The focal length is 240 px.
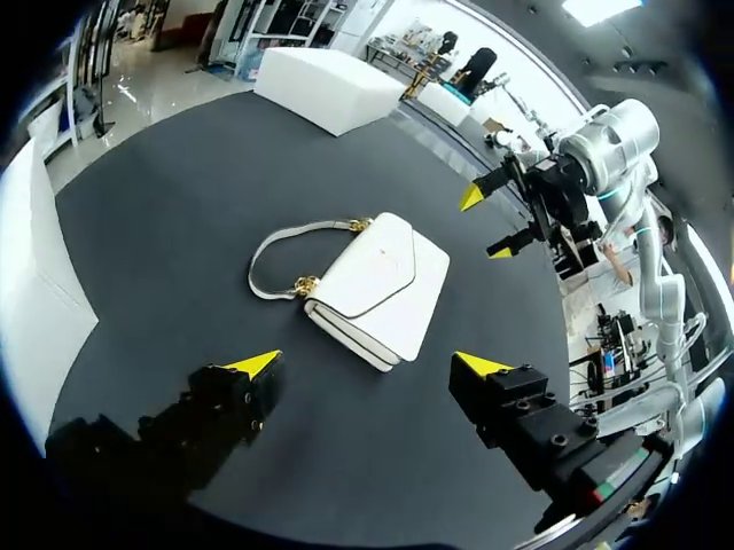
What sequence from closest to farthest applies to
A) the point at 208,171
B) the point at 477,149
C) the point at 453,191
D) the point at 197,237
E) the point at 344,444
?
the point at 344,444 → the point at 197,237 → the point at 208,171 → the point at 453,191 → the point at 477,149

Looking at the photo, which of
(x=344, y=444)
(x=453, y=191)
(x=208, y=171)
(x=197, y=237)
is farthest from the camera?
(x=453, y=191)

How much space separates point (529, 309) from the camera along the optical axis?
1.864 ft

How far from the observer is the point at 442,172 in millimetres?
718

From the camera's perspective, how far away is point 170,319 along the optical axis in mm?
204

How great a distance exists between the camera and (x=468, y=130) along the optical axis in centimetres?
152.1

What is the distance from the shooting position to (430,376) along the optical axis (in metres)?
0.326

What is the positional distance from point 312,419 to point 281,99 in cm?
69.1

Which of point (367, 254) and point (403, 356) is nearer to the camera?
point (403, 356)

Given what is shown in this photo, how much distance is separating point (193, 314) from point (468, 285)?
0.480 metres

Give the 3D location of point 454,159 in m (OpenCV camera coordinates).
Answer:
(0.362, -0.466, 0.874)

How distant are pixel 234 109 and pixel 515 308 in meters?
0.859

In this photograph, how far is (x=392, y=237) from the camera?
345mm

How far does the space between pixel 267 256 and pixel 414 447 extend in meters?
0.324

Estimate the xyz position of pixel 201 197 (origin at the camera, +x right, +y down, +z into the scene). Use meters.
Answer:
(-0.248, -0.114, 0.291)

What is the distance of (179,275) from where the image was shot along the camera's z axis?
0.231m

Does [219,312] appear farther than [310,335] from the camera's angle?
No

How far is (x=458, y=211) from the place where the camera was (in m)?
0.622

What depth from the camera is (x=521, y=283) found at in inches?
24.20

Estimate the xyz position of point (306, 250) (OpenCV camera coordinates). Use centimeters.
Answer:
(-8.4, -3.2, 33.6)

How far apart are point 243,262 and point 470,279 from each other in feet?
1.427

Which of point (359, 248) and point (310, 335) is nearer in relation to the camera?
point (310, 335)

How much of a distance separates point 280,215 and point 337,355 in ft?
0.718
